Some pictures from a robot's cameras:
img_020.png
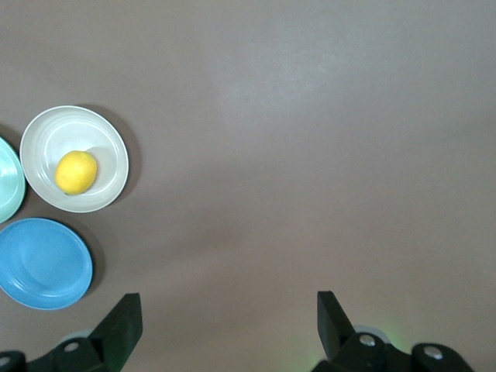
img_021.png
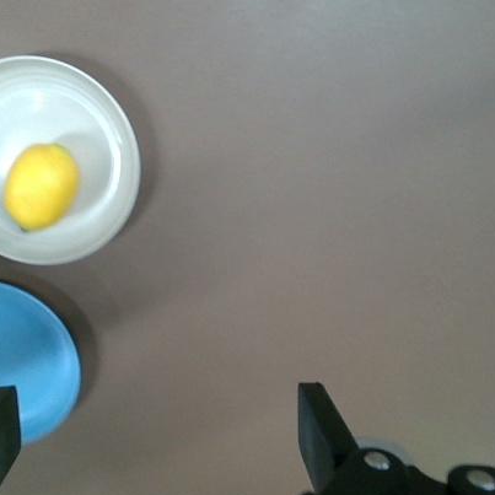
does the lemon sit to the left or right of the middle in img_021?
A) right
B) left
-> B
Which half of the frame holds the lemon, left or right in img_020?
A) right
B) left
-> B
